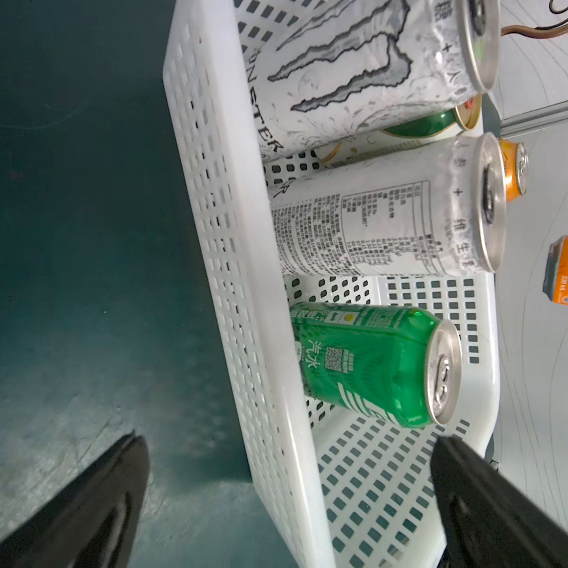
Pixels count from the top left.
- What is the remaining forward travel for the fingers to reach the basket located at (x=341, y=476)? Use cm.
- Approximately 8.7 cm.
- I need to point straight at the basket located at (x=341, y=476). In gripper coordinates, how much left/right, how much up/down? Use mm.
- Right 38 mm / down 148 mm.
